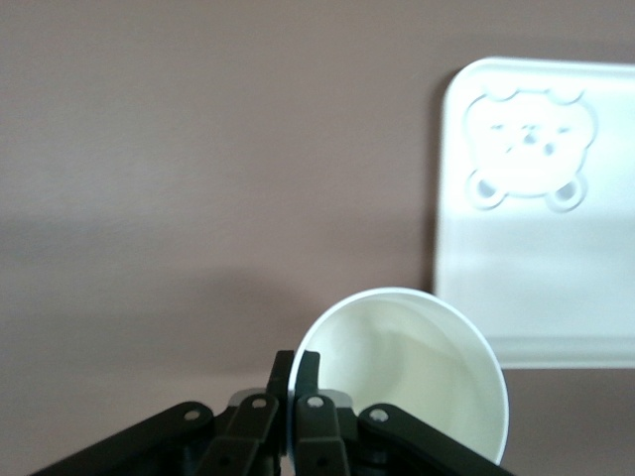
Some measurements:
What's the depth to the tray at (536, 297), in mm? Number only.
285

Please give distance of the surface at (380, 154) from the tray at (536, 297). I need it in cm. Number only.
15.8

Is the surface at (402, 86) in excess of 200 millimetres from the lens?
Yes

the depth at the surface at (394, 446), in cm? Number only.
9.9

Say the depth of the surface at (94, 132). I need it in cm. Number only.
25.6

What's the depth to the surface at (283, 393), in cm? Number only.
12.9

